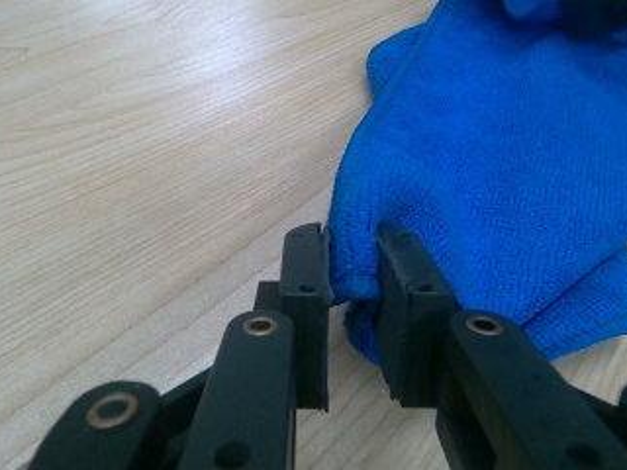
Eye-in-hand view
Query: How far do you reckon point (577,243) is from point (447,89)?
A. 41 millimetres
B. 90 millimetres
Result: B
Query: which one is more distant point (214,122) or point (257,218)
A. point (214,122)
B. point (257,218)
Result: A
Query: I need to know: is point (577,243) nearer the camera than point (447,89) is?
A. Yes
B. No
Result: A
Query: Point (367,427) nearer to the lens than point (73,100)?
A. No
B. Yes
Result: B
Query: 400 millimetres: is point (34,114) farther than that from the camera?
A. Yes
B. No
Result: B
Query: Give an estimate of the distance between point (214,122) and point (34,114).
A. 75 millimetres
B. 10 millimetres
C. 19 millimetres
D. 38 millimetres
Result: A
